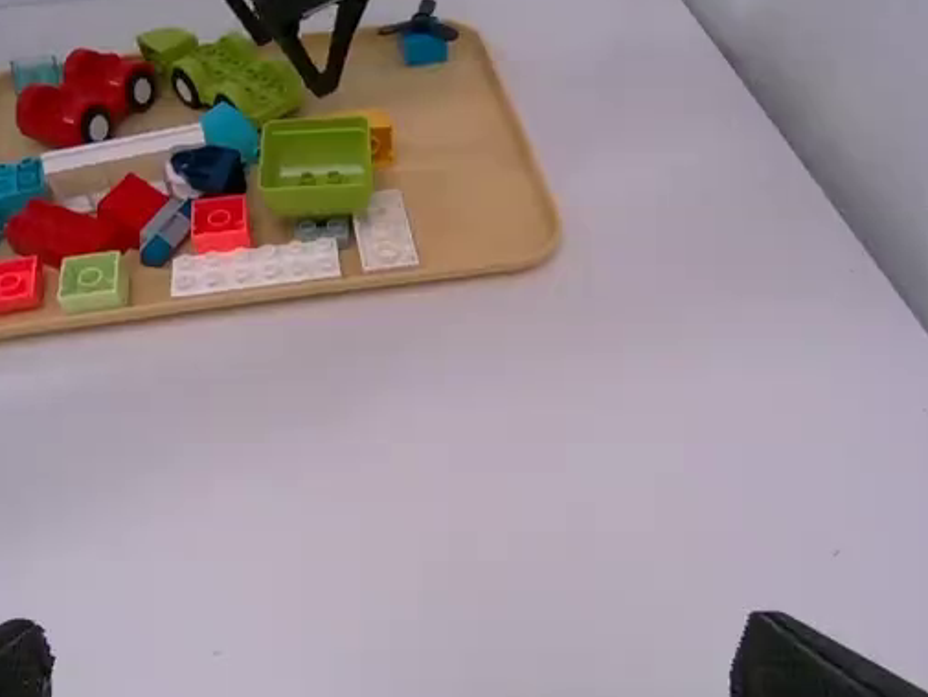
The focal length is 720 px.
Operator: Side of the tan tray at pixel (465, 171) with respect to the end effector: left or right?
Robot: right
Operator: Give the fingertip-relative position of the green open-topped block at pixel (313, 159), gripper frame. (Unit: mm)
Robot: left by 51, then up by 9, then forward by 391
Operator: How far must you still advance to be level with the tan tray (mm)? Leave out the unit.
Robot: 419
